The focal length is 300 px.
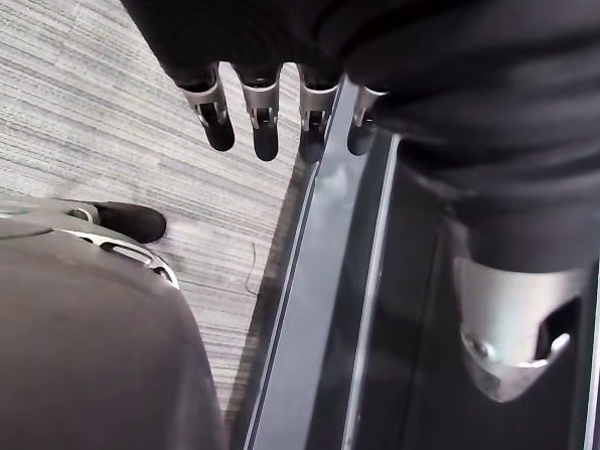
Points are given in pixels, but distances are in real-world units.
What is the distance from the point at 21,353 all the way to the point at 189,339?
64 mm

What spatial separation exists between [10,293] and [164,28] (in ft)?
0.326

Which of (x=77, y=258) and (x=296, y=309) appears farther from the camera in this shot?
(x=296, y=309)

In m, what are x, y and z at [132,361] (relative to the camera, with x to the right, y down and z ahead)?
(-0.055, 0.045, 0.101)

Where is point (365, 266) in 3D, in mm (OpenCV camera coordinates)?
(127, 79, 582)

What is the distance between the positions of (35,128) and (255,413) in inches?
22.11

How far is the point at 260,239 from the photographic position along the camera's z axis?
2.091 feet

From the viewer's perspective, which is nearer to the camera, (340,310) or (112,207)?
(112,207)

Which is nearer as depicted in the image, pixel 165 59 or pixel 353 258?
pixel 165 59

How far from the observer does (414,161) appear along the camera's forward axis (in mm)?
73

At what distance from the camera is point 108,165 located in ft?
1.719

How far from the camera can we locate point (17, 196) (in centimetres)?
46.9

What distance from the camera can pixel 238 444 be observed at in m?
0.473

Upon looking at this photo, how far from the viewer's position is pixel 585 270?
6.5 centimetres

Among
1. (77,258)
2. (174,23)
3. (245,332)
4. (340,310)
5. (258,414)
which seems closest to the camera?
(174,23)

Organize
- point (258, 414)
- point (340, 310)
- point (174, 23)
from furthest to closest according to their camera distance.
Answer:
1. point (340, 310)
2. point (258, 414)
3. point (174, 23)

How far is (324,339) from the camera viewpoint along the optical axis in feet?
1.748

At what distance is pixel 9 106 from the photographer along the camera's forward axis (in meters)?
0.471

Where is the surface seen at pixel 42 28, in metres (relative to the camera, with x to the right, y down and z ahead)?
(-0.415, -0.317, 0.495)

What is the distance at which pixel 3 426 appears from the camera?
63 mm

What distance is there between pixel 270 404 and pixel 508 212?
51.4 centimetres

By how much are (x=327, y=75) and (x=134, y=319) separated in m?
0.121

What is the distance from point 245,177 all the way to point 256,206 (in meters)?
0.064
